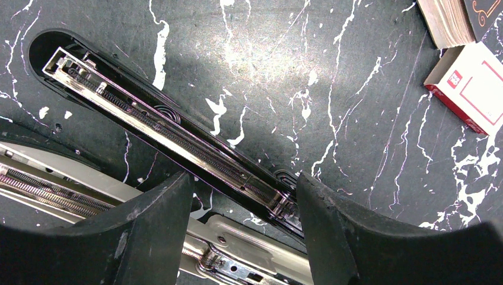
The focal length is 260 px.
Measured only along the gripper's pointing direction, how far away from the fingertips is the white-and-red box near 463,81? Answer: Around 59 millimetres to go.
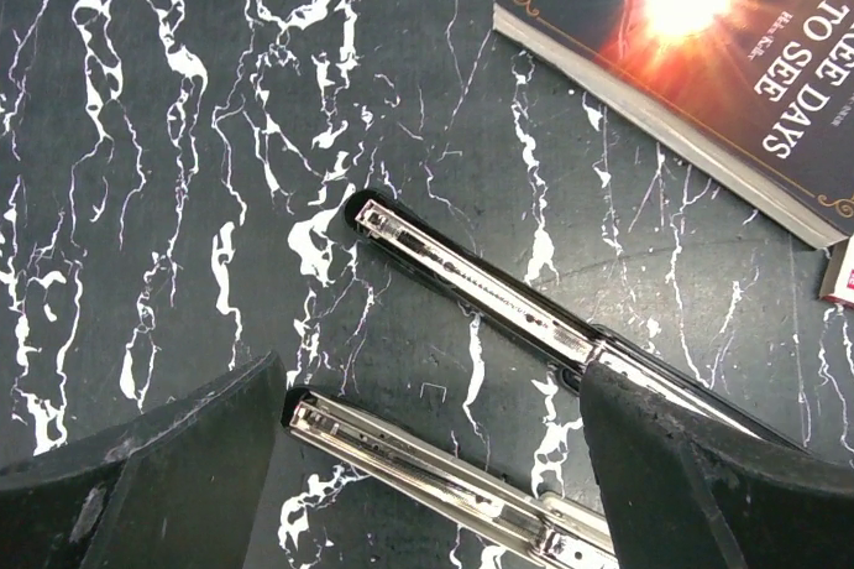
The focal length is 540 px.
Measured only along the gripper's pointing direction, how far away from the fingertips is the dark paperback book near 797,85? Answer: Around 171 millimetres to go.
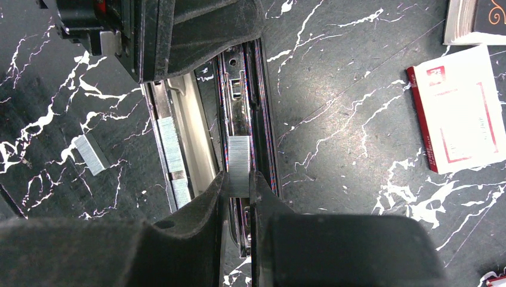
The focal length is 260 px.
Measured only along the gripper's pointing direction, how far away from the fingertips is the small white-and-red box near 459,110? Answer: Around 29 millimetres to go.
